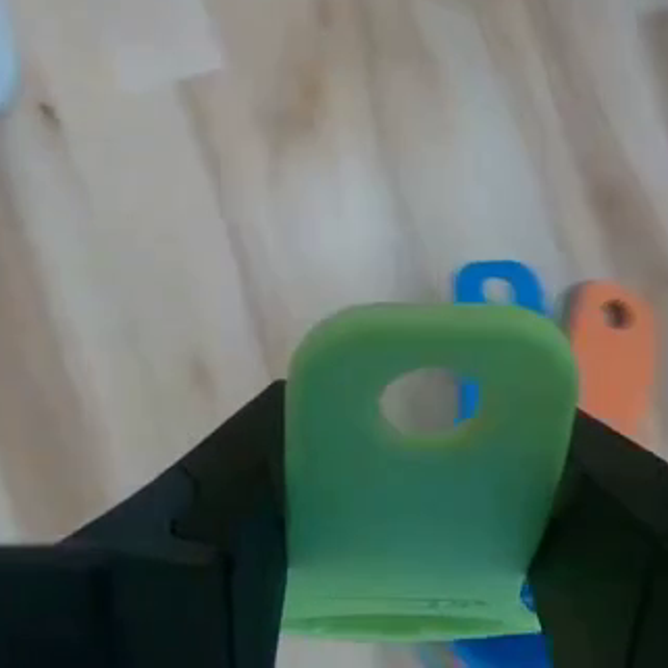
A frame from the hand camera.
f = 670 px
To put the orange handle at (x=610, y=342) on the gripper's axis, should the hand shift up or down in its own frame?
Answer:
Down
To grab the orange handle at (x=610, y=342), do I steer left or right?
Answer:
Right
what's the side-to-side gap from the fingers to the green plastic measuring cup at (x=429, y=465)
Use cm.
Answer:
0.2 cm to the right
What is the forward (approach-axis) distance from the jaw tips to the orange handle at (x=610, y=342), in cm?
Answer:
Roughly 10.1 cm
